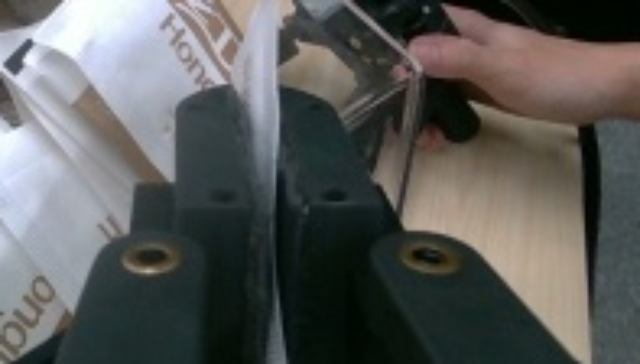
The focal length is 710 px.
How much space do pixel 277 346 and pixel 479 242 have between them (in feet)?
1.126

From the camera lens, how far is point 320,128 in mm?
98

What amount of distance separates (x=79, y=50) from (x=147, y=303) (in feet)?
0.213

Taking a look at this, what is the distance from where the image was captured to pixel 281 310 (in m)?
0.090

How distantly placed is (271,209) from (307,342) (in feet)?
0.056

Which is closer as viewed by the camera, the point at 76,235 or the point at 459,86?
the point at 76,235

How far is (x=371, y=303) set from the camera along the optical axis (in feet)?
0.251

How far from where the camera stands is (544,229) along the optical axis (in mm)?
444

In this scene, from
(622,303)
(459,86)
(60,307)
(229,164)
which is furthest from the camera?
(622,303)

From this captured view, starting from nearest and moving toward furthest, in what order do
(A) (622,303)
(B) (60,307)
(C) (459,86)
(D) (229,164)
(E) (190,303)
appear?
(E) (190,303) → (D) (229,164) → (B) (60,307) → (C) (459,86) → (A) (622,303)

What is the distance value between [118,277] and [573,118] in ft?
1.223

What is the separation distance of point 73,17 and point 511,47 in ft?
1.014

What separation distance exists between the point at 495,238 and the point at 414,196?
0.160 ft

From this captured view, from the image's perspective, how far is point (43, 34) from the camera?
4.56 inches

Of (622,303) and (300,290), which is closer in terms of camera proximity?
(300,290)

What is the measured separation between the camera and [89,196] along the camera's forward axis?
121 mm

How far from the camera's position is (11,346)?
0.339 ft

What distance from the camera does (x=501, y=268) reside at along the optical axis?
41.3 cm

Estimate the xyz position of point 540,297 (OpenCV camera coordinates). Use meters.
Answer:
(0.112, 0.059, 0.407)

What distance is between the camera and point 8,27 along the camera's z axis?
13.1cm

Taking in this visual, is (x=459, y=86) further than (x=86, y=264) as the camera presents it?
Yes

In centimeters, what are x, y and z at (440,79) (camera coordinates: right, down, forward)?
(6.7, -5.9, 42.0)

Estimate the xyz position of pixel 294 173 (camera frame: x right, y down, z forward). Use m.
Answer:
(-0.003, -0.001, 0.087)
